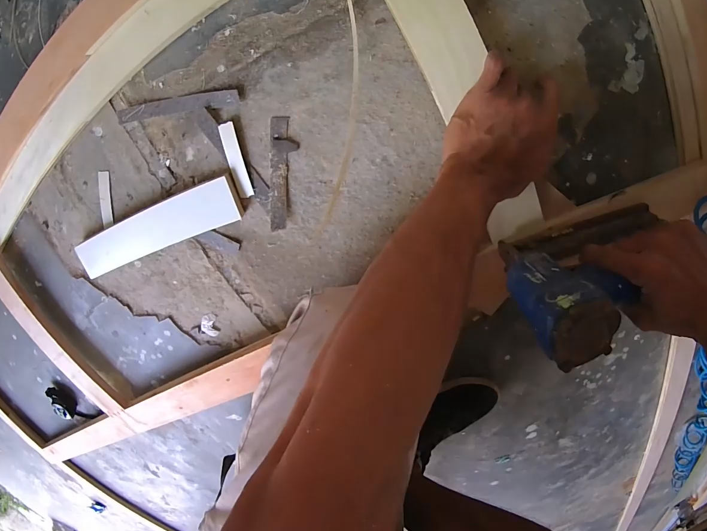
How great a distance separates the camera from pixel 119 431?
541 millimetres

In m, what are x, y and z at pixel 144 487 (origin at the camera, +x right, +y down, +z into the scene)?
(-0.569, 0.555, 0.729)

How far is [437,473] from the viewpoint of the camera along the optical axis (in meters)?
0.640

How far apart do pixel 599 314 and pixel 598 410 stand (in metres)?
0.517

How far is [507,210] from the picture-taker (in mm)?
340

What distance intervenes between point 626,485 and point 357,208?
3.858 ft

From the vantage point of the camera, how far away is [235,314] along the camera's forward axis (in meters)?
0.461

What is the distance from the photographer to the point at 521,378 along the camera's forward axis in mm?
508

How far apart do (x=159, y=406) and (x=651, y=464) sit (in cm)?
120.7

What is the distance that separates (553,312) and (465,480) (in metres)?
0.622

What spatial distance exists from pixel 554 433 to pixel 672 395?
28.7 centimetres

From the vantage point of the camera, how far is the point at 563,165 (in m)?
0.353

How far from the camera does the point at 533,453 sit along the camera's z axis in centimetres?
61.3

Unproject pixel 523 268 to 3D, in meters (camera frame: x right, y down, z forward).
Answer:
(0.137, 0.000, 0.279)

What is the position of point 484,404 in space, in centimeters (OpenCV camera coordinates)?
(19.0, 20.1, 49.0)

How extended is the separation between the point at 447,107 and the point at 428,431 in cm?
40.3

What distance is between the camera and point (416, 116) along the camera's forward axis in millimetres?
338

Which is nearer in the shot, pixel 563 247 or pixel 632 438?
pixel 563 247

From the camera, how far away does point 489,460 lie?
2.045ft
